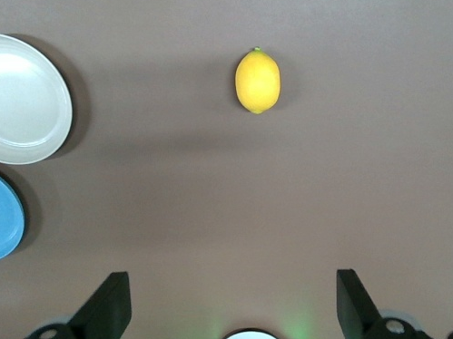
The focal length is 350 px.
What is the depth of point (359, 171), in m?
0.586
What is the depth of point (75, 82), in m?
0.531
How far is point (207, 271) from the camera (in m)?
0.647
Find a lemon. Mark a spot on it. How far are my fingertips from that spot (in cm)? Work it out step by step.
Where the fingertips would meet: at (234, 275), depth ≈ 16.4 cm
Lemon: at (258, 84), depth ≈ 47.9 cm
Forward = object depth - fingertip depth = 47.9 - 16.4 = 31.5 cm
Right of the fingertips ≈ 1.2 cm
Down from the fingertips ≈ -14.5 cm
Total distance = sqrt(forward^2 + right^2 + down^2) = sqrt(31.5^2 + 1.2^2 + (-14.5)^2) = 34.7 cm
